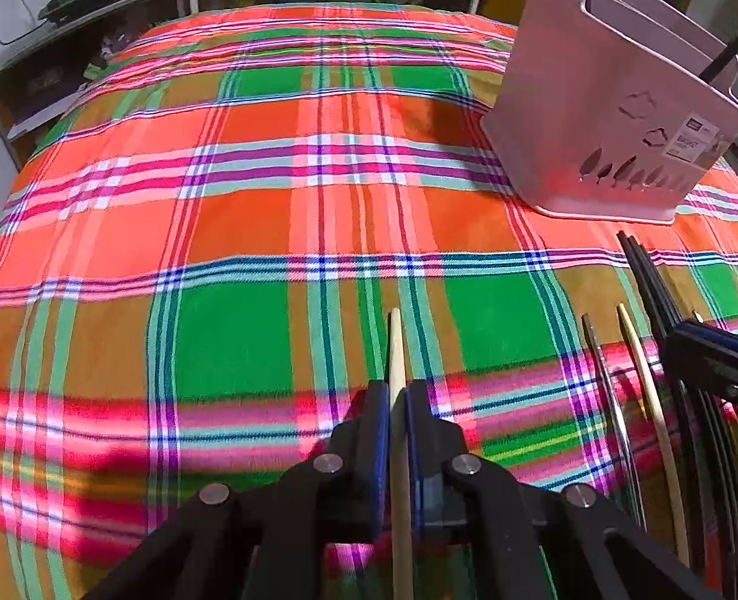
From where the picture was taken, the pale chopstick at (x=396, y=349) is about 134 mm away.
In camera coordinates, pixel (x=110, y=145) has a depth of 179 mm.
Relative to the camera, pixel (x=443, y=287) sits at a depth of 151 mm.
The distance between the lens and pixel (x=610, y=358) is 141 mm.
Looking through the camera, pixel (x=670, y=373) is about 111 mm away.
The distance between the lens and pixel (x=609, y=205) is 185 mm.
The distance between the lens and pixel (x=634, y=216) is 192 mm.
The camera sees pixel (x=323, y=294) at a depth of 143 mm.
